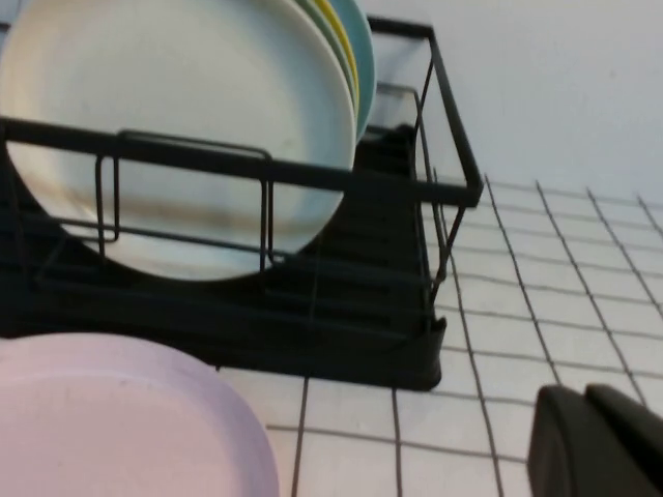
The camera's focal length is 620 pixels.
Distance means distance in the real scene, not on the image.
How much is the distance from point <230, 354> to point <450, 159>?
12 inches
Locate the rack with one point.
<394, 343>
